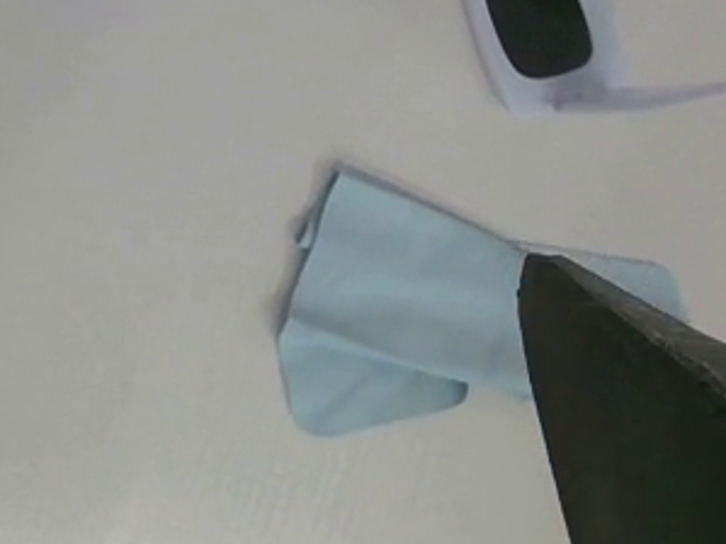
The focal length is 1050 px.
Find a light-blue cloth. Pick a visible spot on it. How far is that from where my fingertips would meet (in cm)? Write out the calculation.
Where the fingertips would meet: pixel (211, 279), depth ≈ 14.9 cm
Light-blue cloth: pixel (401, 319), depth ≈ 32.3 cm
Forward = object depth - fingertip depth = 32.3 - 14.9 = 17.4 cm
Right of the fingertips ≈ 5.6 cm
Down from the fingertips ≈ 3.3 cm
Distance = √(forward² + right² + down²) = √(17.4² + 5.6² + 3.3²) = 18.6 cm
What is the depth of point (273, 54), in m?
0.321
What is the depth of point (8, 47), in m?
0.305
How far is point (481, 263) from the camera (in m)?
0.330
